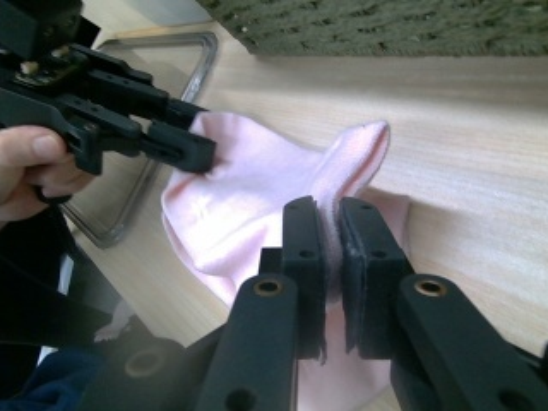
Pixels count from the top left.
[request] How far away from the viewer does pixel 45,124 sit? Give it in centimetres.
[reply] 20.4 cm
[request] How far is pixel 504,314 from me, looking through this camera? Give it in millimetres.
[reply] 120 mm
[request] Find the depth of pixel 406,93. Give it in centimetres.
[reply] 17.4 cm
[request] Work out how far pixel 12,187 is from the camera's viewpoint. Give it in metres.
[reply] 0.239 m
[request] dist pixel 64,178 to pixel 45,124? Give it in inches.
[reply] 2.0 in
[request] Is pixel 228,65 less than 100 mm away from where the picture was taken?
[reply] no
